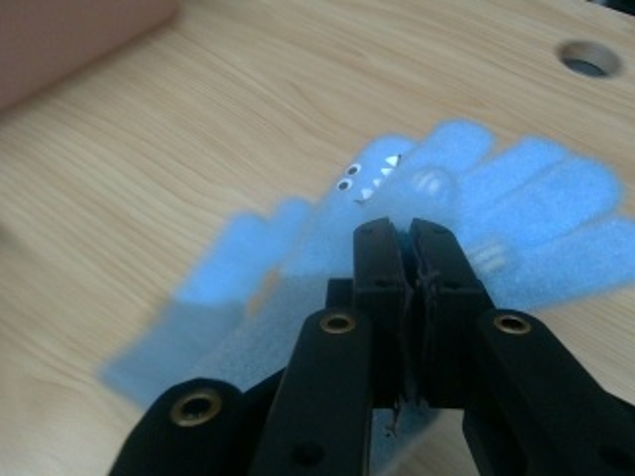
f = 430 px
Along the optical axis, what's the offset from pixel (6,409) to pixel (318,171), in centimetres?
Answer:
6.7
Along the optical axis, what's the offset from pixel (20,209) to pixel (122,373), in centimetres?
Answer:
-5.4
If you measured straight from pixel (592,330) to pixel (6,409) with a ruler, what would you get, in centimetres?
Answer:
26.2
